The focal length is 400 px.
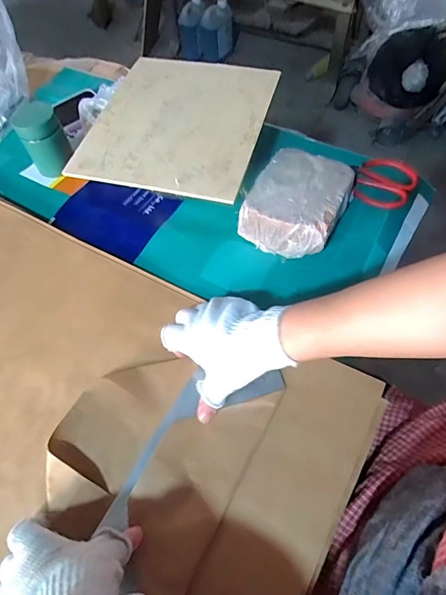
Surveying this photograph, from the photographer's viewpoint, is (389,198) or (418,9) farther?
(418,9)

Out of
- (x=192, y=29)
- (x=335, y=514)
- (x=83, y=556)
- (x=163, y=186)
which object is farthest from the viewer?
(x=192, y=29)

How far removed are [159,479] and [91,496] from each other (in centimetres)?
6.4

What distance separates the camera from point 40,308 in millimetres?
505

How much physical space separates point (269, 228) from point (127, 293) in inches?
7.82

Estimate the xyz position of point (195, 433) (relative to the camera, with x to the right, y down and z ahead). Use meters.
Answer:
(-0.028, 0.140, 0.413)

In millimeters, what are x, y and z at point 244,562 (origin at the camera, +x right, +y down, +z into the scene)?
(19, 237, 359)

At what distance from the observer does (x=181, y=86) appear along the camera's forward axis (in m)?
0.619

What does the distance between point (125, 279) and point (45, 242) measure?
133mm

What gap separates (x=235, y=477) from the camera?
15.49 inches

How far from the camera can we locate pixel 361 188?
0.591 m

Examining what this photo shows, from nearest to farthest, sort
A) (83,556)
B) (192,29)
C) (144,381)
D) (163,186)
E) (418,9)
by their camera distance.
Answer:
(83,556) → (144,381) → (163,186) → (418,9) → (192,29)

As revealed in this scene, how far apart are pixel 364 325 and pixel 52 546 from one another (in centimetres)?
30.5

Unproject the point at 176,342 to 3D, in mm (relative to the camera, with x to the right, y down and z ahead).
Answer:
(-50, 49, 436)

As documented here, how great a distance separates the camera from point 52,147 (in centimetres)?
62.0

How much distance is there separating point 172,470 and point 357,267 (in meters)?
0.329

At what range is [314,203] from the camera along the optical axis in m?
0.508

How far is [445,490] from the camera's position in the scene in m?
0.321

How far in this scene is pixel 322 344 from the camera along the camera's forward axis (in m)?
0.352

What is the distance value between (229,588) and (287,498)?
9.1cm

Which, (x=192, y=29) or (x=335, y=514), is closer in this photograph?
(x=335, y=514)

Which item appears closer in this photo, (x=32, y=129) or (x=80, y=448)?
(x=80, y=448)

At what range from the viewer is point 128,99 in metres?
0.610
